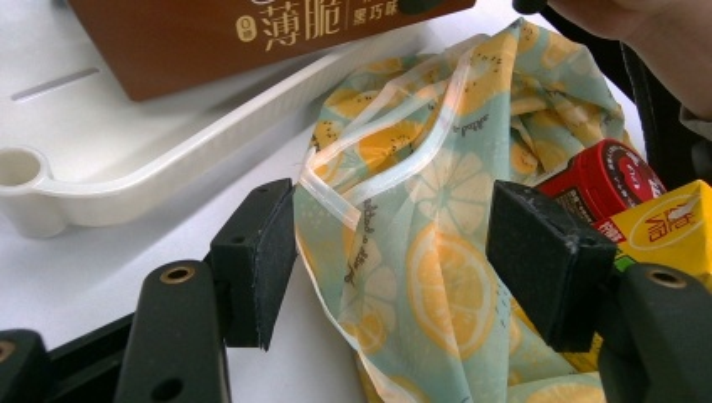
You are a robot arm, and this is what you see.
Q: What distance separates pixel (491, 313) from the camera?
A: 12.6 cm
Q: Looking at this photo, what's the depth of the cloth bag located at (420, 244)?
A: 13.1 cm
Q: Tell me how far into the scene pixel (86, 153) sits, measured from the camera.
A: 14.7 cm
Q: Is pixel (175, 32) nearer than 20 cm to the camera or not? Yes or no?
A: yes
